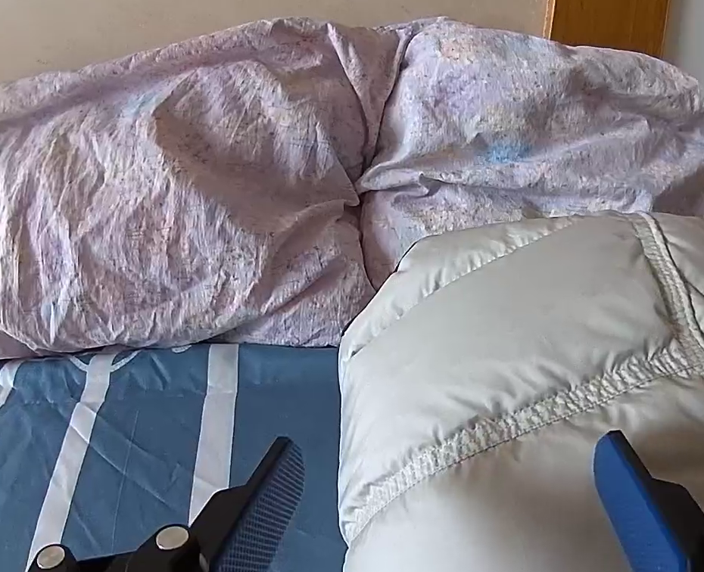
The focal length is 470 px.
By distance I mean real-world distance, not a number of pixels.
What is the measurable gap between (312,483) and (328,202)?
254 mm

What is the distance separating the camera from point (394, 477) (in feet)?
0.48

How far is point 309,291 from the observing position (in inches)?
16.23

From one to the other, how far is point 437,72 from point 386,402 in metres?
0.35

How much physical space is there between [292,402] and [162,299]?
15.2 cm

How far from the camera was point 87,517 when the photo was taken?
269mm

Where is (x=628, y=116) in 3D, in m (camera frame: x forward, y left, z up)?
(0.401, -0.277, 0.184)

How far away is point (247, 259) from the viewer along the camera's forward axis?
1.295 feet

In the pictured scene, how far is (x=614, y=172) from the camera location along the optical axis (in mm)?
394

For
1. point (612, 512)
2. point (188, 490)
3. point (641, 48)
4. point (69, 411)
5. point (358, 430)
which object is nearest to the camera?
point (612, 512)

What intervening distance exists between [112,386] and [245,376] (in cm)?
13.4

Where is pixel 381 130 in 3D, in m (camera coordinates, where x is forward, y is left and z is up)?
(0.462, -0.026, 0.160)

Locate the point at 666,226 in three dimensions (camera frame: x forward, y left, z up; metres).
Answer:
(0.160, -0.128, 0.027)

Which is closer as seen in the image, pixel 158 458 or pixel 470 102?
pixel 158 458

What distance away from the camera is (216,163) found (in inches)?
16.20

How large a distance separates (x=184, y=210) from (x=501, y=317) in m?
0.31

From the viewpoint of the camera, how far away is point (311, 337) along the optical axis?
420 mm

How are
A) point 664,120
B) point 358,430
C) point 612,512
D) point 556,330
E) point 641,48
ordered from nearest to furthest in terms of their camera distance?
1. point 612,512
2. point 556,330
3. point 358,430
4. point 664,120
5. point 641,48

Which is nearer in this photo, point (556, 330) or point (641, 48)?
point (556, 330)

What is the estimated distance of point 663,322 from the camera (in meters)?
0.13

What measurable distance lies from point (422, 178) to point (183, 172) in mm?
221

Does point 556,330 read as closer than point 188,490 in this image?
Yes

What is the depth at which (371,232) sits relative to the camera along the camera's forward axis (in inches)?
17.67
